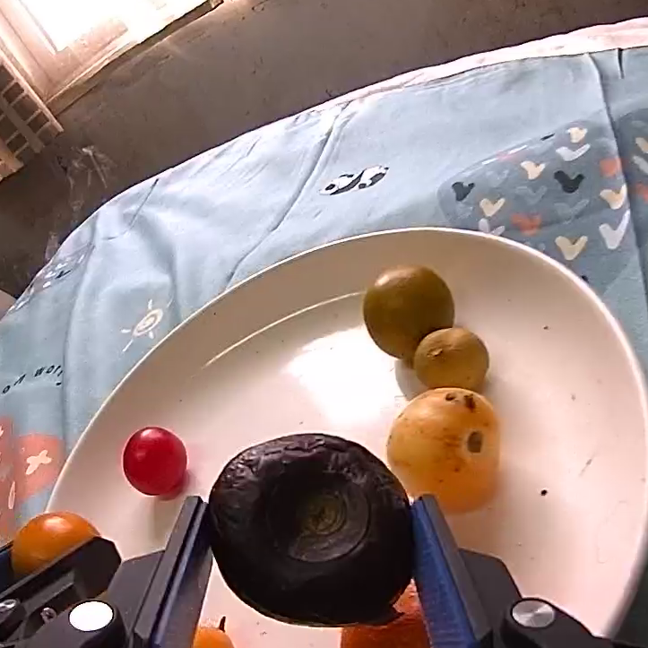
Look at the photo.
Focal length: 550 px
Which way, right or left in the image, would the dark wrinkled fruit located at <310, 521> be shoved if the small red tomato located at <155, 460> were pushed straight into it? Right
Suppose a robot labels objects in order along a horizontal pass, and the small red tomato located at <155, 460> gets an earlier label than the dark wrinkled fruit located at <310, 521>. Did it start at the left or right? Left
